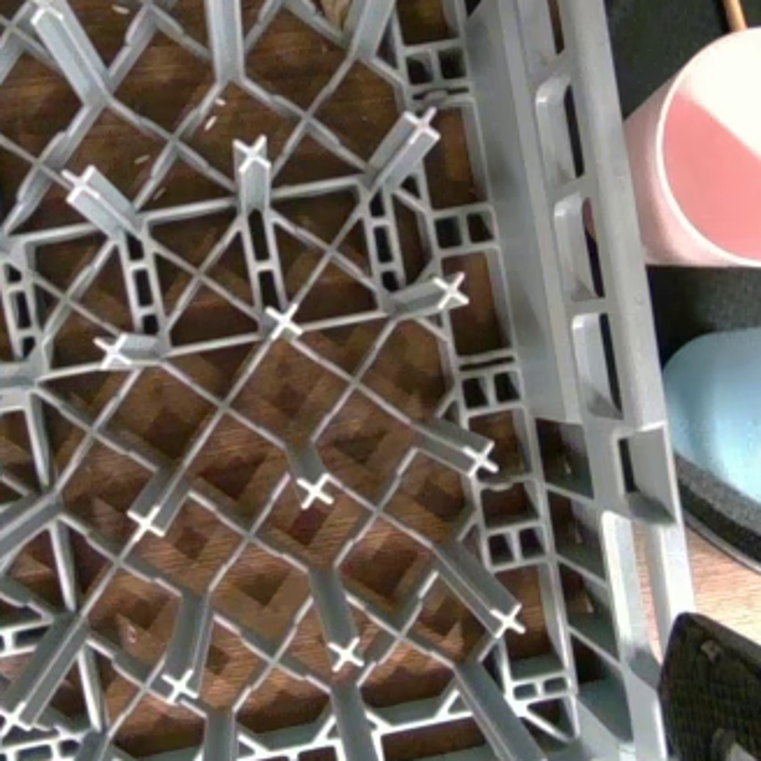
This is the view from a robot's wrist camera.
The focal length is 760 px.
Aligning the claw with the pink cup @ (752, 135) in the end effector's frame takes 15.7 centimeters to the right and 3.8 centimeters up.
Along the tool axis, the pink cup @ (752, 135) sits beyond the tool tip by 20.2 centimeters.
